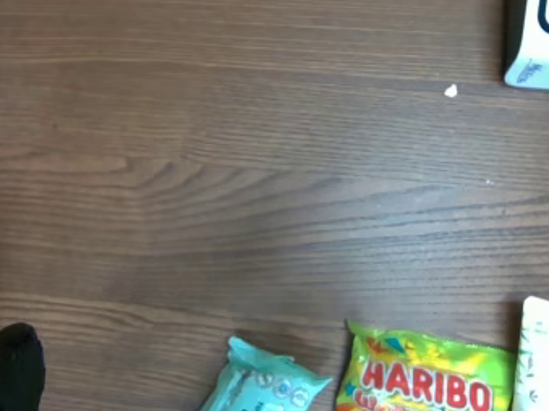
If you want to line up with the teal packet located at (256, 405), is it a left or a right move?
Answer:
left
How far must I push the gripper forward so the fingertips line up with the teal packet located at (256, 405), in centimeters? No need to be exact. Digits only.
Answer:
20
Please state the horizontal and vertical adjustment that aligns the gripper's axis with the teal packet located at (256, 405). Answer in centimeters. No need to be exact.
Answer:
left: 4, down: 26
